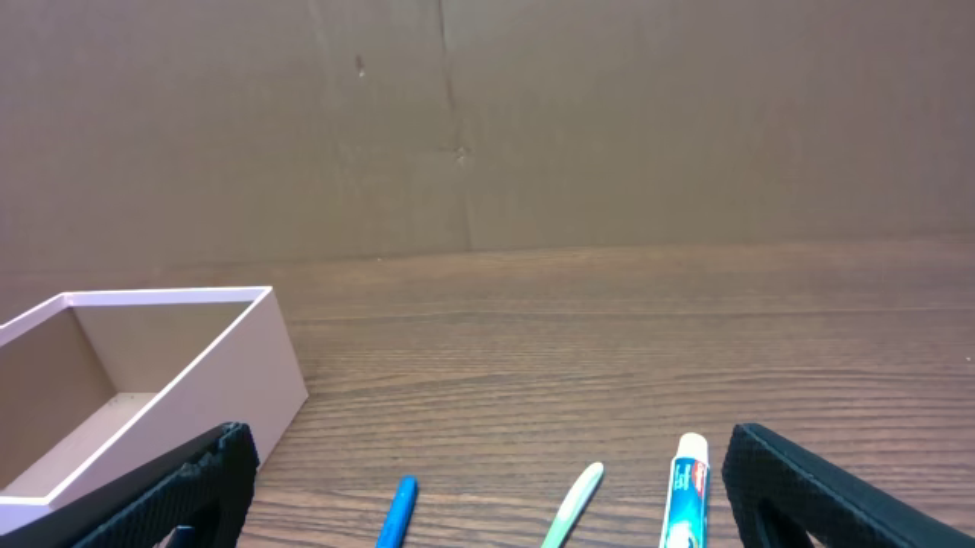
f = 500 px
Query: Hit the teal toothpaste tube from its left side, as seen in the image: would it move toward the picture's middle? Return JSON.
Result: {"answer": "no"}
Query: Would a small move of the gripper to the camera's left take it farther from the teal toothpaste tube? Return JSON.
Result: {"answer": "yes"}
